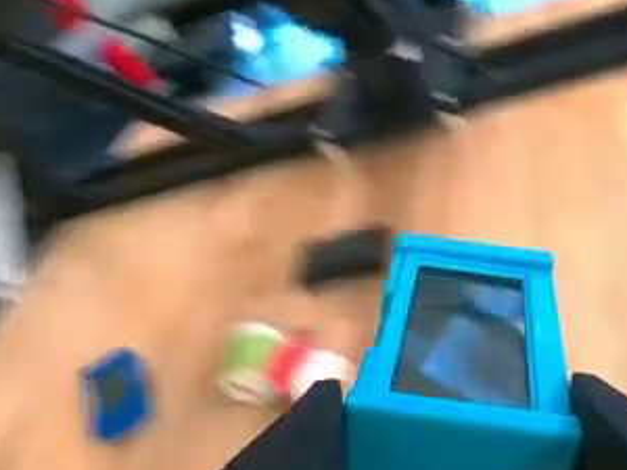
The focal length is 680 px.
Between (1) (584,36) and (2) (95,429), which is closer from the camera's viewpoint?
(2) (95,429)

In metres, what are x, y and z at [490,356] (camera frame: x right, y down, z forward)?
(0.029, 0.020, 0.107)

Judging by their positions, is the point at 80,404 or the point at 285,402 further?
the point at 80,404

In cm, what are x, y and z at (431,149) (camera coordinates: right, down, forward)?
(9.2, -6.6, 52.2)

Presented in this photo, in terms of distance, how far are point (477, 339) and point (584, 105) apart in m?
0.420

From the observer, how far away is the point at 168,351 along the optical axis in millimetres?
463

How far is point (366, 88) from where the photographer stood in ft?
1.859

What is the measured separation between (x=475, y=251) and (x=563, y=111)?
1.290 feet

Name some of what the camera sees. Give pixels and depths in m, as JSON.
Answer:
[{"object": "black bar", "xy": [341, 253], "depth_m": 0.439}]

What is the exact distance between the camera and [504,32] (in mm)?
614

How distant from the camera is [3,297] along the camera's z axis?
24.93 inches

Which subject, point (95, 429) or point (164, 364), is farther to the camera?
point (164, 364)

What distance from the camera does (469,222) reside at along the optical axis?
17.00 inches

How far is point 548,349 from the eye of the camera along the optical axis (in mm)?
108

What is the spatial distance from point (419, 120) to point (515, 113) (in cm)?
7.7

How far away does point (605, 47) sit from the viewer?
1.650 feet

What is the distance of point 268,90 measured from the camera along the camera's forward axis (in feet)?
2.466

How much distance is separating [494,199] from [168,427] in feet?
0.812
